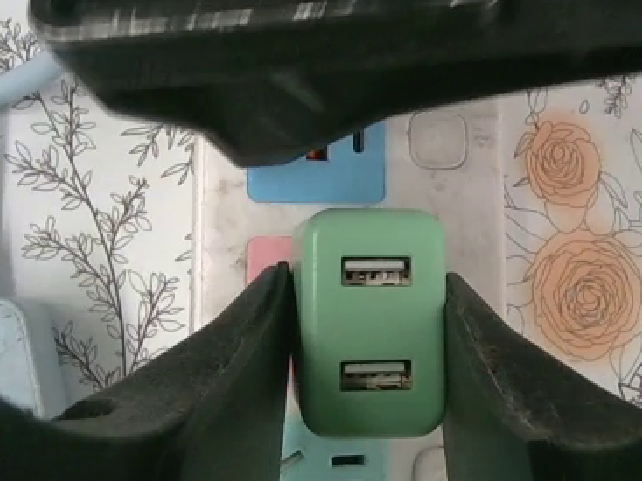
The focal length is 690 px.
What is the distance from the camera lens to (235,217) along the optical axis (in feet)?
0.534

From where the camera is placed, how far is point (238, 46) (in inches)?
2.93

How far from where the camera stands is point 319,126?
0.421 feet

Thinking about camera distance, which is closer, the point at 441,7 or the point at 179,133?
the point at 441,7

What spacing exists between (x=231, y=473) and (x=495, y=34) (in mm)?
61

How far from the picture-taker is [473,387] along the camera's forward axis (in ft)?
0.304

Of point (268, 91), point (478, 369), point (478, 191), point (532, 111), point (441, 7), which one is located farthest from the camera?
point (532, 111)

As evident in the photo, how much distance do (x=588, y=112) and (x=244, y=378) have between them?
0.164 m

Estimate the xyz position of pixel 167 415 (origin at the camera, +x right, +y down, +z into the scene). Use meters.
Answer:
(-0.016, 0.018, 0.074)

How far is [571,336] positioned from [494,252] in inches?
2.16

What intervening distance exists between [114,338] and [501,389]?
0.128 metres

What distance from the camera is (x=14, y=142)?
7.26 inches

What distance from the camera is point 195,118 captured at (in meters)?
0.115

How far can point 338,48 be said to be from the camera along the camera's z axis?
0.075m

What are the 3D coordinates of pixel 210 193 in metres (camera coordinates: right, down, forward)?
(-0.025, -0.011, 0.162)

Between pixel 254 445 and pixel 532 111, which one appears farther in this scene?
pixel 532 111

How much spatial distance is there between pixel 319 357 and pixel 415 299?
2.0 centimetres

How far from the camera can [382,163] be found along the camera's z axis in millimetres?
169

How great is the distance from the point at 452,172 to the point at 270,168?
4.6 centimetres

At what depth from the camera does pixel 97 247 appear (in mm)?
187

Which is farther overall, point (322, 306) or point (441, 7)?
point (322, 306)

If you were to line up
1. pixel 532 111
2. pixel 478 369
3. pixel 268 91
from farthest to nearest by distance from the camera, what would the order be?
pixel 532 111 > pixel 268 91 > pixel 478 369

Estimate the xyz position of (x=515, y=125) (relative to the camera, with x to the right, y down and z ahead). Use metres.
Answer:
(0.060, -0.036, 0.208)
